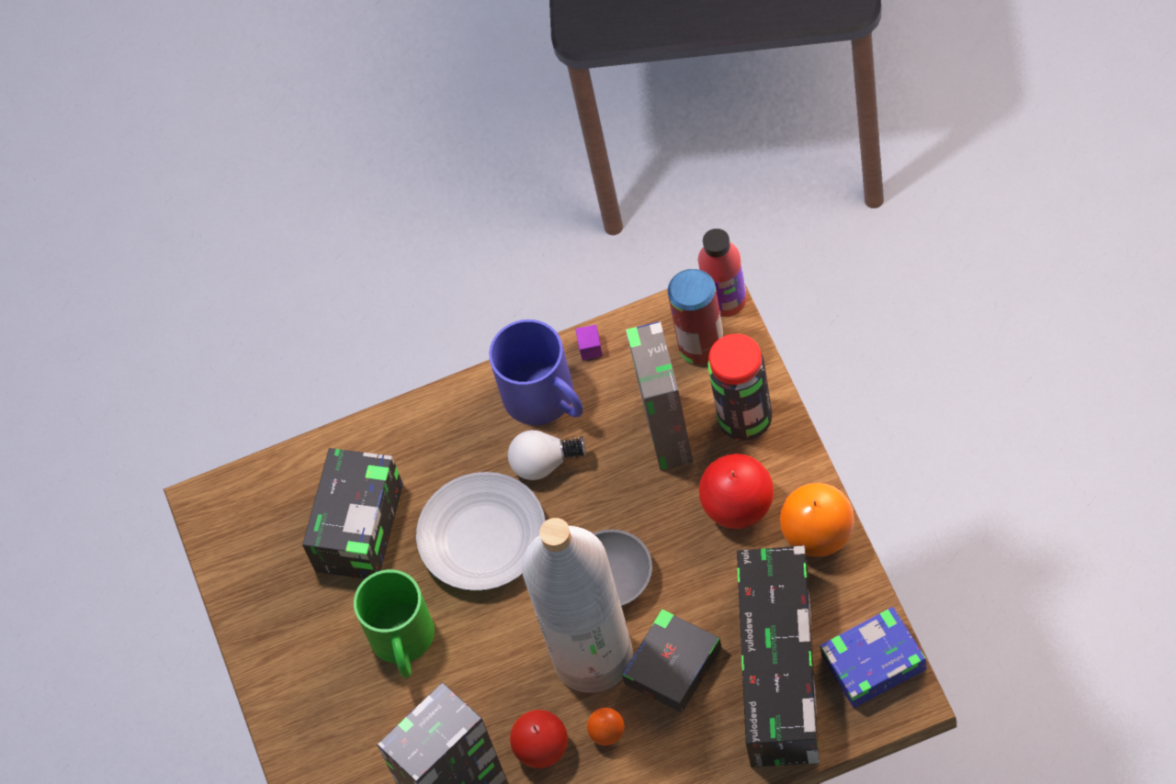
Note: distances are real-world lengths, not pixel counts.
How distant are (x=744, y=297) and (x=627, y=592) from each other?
0.384 metres

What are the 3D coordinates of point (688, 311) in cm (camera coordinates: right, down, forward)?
(11.1, -8.8, 334.8)

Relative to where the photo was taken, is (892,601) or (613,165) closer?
(892,601)

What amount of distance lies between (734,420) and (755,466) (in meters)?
0.071

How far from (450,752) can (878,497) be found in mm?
1234

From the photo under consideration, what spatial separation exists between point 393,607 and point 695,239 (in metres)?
1.211

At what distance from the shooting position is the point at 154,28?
471.8 cm

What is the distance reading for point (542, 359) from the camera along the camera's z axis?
11.407ft

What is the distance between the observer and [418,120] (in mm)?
4575

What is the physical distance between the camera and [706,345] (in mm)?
3418

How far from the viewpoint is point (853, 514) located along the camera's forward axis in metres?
3.347

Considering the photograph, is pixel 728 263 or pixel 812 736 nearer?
pixel 812 736

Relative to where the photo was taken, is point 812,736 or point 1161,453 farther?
point 1161,453

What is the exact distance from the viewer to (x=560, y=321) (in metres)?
4.378

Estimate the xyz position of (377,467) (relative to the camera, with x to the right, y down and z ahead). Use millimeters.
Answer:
(-233, 84, 3367)

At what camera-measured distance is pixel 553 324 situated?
437.8 centimetres

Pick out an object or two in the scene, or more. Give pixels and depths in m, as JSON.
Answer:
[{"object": "jar", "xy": [740, 387], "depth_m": 3.295}, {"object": "box", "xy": [660, 395], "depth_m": 3.254}]

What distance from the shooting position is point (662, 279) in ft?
14.405
